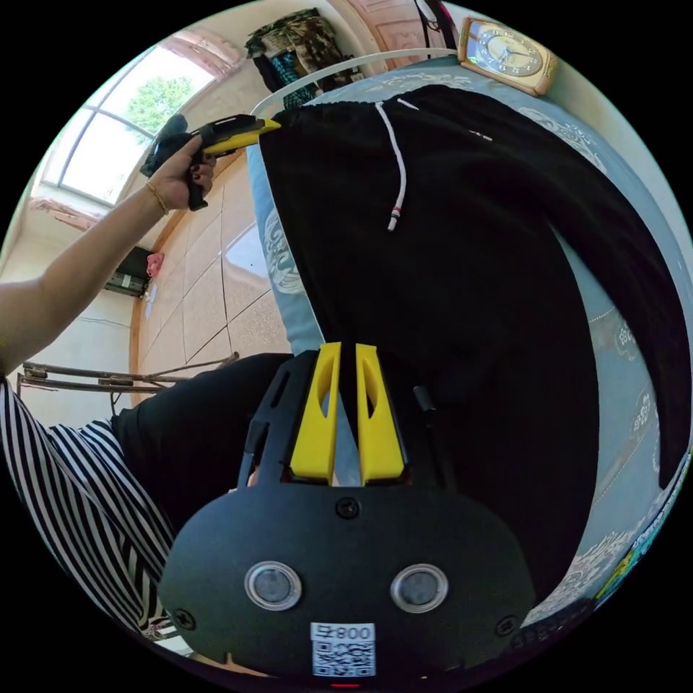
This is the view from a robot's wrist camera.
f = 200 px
Operator: Estimate the camera's range to the white drawstring at x=402, y=173. (in m) A rough figure will do. Answer in a sentence.
Robot: The depth of the white drawstring at x=402, y=173 is 0.13m.
Operator: How far is pixel x=471, y=205 to the white drawstring at x=402, y=173? (in m) A rough figure will do. Answer in a sentence.
Robot: The distance of pixel x=471, y=205 from the white drawstring at x=402, y=173 is about 0.06m.
Operator: Is pixel x=304, y=250 out past 0.07m from the camera?
Robot: yes
Operator: What's the distance to pixel x=430, y=177 from the camera position? (in m) A rough figure will do. Answer in a sentence.
Robot: The distance between the lens and pixel x=430, y=177 is 0.12m.
Operator: How far into the scene is pixel x=369, y=317, counting from the camera? (in m) A rough figure will do. Answer in a sentence.
Robot: Pixel x=369, y=317 sits 0.13m from the camera.
